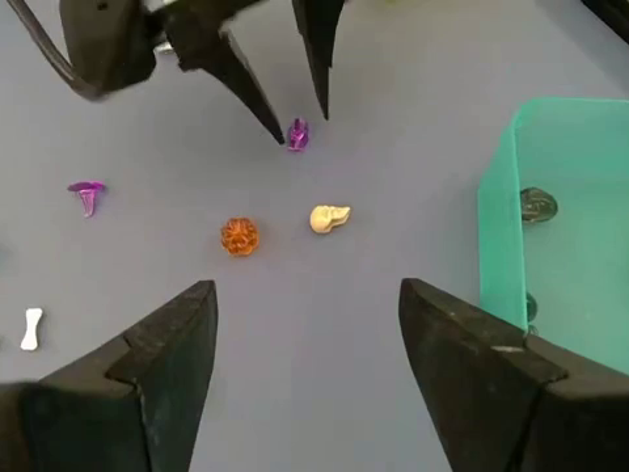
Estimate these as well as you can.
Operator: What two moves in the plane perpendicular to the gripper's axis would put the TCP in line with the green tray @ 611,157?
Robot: Translate 17.9 cm right and 1.3 cm up.
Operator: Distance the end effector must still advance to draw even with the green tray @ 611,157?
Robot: Looks like 13.9 cm.
